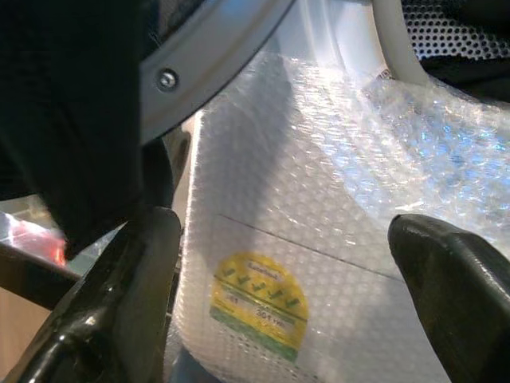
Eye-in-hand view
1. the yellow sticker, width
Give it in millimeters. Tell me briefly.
I'd say 82 mm.
